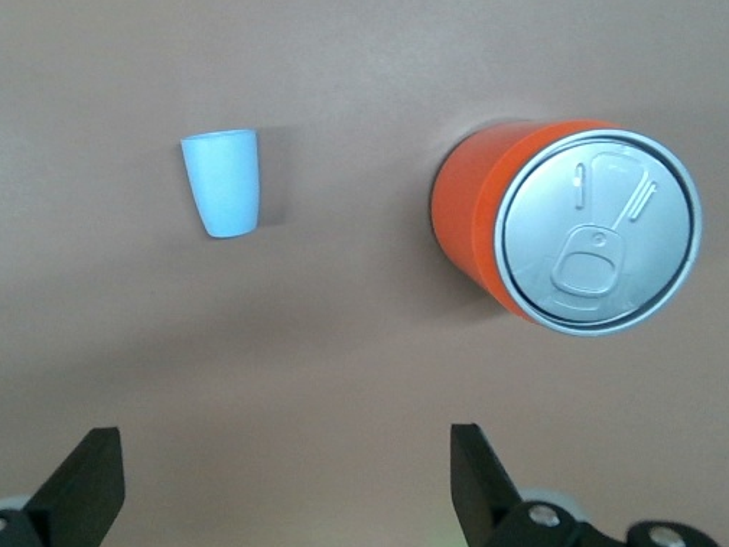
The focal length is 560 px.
Q1. How long does the cup at (223, 159) measure from end to end, in millimeters?
A1. In real life, the cup at (223, 159) is about 111 millimetres long.

Q2. the cup at (223, 159) how wide
Use millimeters.
A2. Side to side, the width of the cup at (223, 159) is about 71 millimetres.

Q3. Need the farther of the orange can and the cup at (223, 159) from the camera.
A3. Between the cup at (223, 159) and the orange can, the one that lies farther from the camera is the cup.

